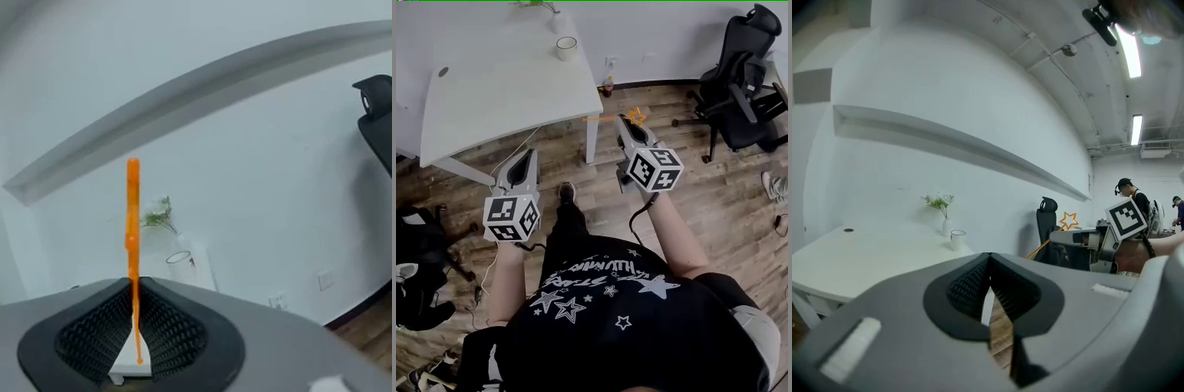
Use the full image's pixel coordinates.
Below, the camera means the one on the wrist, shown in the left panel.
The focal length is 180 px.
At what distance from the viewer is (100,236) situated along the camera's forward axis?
2.736 ft

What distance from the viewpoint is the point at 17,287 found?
2.108ft

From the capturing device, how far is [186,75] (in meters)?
0.70

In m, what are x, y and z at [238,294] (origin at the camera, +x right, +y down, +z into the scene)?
(0.220, 0.455, 0.836)

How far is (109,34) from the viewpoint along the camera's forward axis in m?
0.68

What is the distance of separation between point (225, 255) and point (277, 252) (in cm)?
23.8

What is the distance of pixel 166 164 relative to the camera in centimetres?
83.4

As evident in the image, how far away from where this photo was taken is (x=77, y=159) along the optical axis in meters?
0.83

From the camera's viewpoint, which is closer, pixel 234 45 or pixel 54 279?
pixel 234 45

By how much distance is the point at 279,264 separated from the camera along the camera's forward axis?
83.7cm

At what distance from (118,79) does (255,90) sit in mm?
649

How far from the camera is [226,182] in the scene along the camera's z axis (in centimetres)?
83.4

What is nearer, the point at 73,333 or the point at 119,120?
the point at 73,333

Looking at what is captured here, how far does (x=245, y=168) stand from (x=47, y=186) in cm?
109.1

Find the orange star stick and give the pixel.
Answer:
[131, 224]

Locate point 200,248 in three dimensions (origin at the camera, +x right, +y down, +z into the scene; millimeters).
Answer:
(25, 237, 834)

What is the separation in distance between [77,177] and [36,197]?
0.36m
